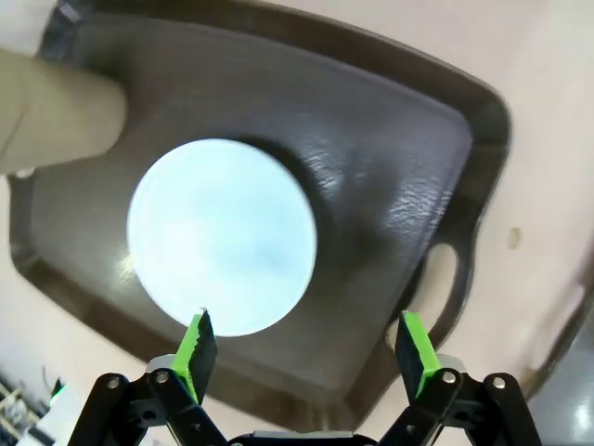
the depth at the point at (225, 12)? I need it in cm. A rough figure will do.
19

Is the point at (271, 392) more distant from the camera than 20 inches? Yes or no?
no

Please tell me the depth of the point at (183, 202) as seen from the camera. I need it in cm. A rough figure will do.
18

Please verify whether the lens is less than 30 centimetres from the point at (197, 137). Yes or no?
yes

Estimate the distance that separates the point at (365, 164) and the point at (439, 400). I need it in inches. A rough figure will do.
6

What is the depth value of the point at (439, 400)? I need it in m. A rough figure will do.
0.09

